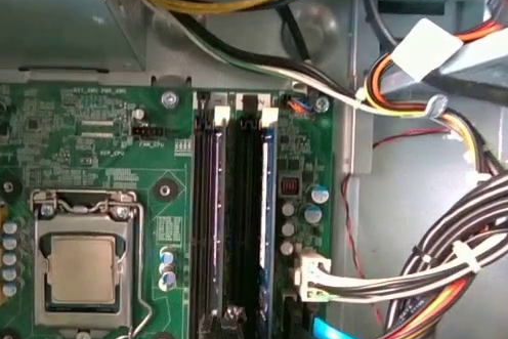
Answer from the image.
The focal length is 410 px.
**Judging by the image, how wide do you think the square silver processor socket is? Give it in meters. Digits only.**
0.032

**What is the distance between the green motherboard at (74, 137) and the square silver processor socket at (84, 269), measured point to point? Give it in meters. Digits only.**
0.063

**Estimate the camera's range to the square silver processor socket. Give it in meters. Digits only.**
0.190

